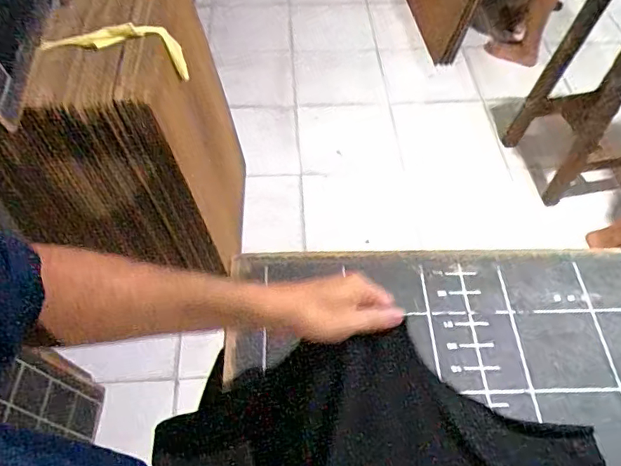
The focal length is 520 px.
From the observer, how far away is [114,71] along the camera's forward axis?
104.9 cm

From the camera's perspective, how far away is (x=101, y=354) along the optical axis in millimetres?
1461

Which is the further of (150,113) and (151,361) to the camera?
(151,361)

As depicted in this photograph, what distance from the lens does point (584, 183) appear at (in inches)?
75.12

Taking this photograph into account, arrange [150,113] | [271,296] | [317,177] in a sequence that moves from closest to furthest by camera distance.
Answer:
1. [271,296]
2. [150,113]
3. [317,177]

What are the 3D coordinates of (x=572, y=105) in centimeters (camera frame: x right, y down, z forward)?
(90.5, -43.9, 184.4)

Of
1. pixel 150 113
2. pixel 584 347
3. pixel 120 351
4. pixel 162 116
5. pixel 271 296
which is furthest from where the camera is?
pixel 120 351

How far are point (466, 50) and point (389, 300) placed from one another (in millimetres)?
2110

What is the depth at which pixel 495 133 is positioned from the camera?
83.31 inches

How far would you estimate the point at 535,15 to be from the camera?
2.333 m

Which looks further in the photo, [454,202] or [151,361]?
[454,202]

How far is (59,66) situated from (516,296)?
3.085 feet

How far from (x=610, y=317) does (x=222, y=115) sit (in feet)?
4.274

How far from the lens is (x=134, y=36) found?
3.583 ft

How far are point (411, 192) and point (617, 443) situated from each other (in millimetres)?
1788

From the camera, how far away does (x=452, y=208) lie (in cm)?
219.6

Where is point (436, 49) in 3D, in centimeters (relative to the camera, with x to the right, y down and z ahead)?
(58.4, -85.5, 247.6)

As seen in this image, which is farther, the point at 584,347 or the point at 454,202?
the point at 454,202

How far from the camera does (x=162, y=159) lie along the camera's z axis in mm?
1176

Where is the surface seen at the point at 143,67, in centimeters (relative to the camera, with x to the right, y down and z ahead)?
(-35.4, -34.8, 109.4)

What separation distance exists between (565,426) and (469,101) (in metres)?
1.925

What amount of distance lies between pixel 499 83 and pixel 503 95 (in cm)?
6.6

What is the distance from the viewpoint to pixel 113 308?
43.8 cm
